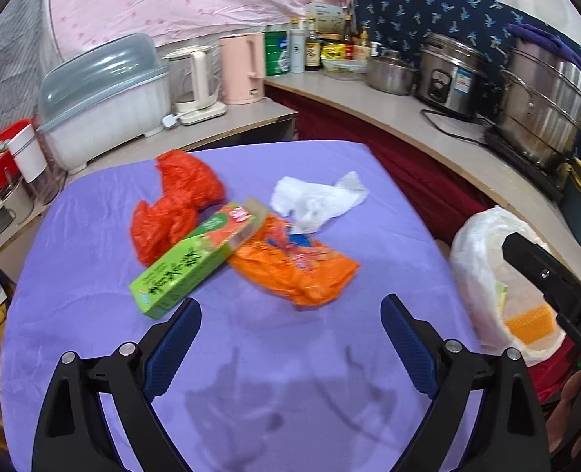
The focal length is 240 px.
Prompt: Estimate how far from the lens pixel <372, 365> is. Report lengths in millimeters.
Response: 193 mm.

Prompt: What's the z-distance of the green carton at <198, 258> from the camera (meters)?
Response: 0.217 m.

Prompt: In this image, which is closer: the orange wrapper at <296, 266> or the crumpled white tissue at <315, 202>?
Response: The orange wrapper.

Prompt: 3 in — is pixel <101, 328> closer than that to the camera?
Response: No.

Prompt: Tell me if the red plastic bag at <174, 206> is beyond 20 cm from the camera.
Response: Yes.

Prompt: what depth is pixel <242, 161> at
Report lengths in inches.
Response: 15.6 in.

